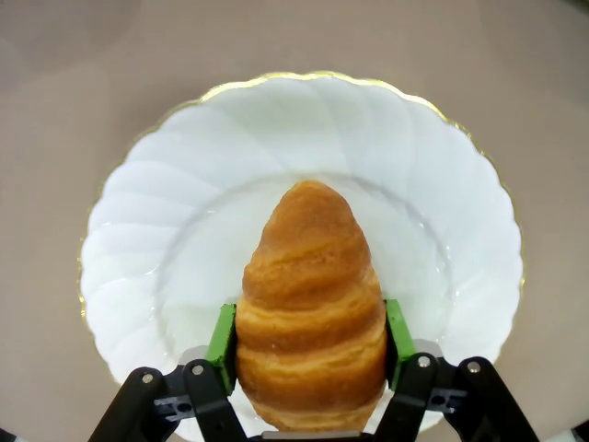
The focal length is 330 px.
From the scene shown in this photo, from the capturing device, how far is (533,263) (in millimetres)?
154

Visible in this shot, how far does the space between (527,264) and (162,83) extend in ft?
0.680

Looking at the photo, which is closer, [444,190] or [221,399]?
[221,399]

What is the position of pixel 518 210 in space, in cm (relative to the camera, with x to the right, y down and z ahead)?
(11.5, -0.9, 14.5)

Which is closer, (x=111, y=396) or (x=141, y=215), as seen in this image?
(x=141, y=215)

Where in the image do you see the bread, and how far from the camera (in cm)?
[312,314], 11.6 cm

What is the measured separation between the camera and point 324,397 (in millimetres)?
111

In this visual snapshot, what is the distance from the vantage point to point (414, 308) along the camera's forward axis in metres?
0.149

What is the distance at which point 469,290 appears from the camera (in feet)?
0.472

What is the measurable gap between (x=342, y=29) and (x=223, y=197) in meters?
0.086

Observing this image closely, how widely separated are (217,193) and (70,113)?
0.288ft

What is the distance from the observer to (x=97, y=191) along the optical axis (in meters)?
0.140

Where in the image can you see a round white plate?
(185, 203)

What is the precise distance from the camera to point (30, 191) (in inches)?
5.46

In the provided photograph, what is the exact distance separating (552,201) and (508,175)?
0.038m

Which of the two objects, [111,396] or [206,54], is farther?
[111,396]

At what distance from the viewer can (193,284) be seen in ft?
0.466

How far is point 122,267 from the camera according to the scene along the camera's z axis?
0.138m

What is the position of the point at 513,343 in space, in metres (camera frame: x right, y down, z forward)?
(0.141, 0.074, 0.172)
